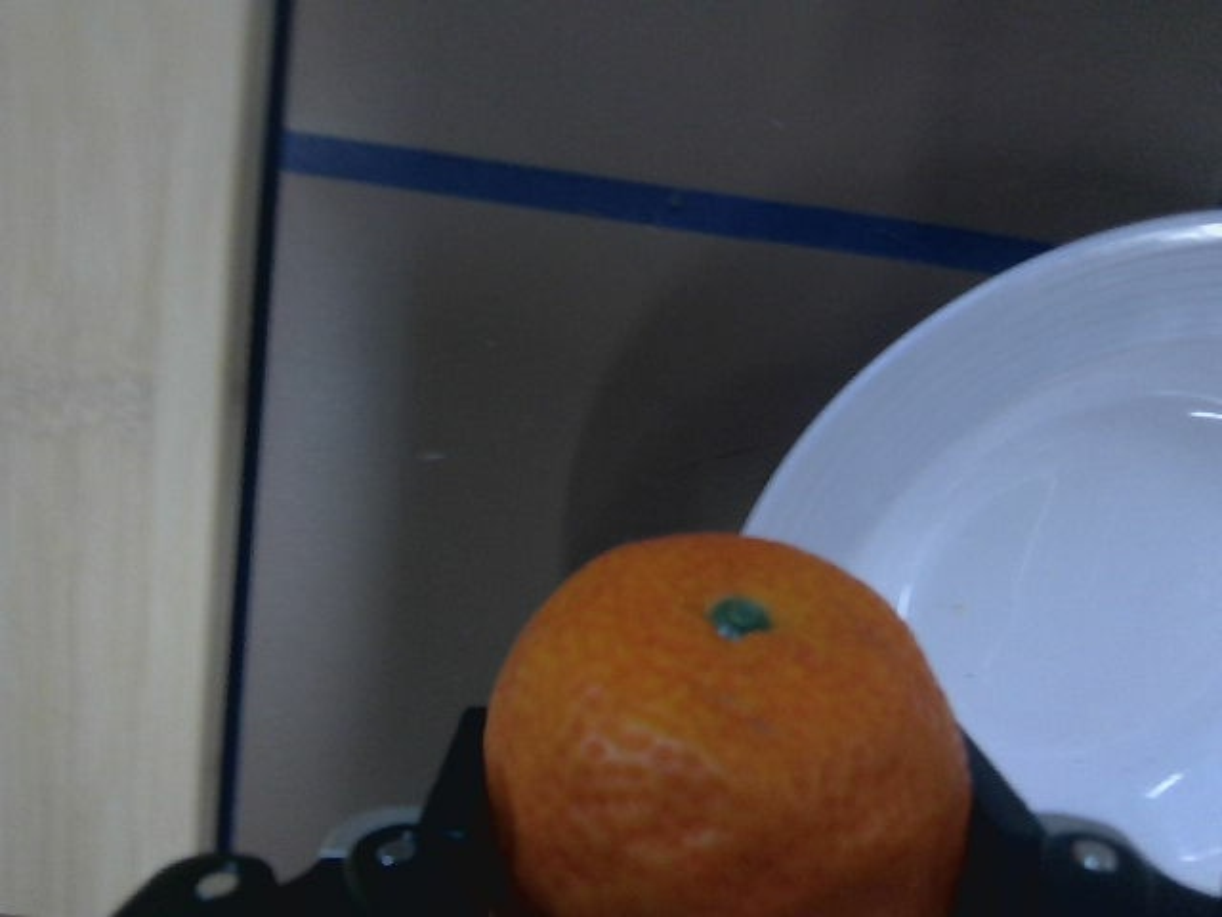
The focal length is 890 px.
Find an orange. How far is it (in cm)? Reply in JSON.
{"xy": [722, 734], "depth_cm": 12.0}
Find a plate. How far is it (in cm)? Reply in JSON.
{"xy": [1016, 472], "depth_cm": 22.4}
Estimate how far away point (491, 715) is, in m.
0.141
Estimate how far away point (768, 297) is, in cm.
22.4
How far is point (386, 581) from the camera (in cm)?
25.0
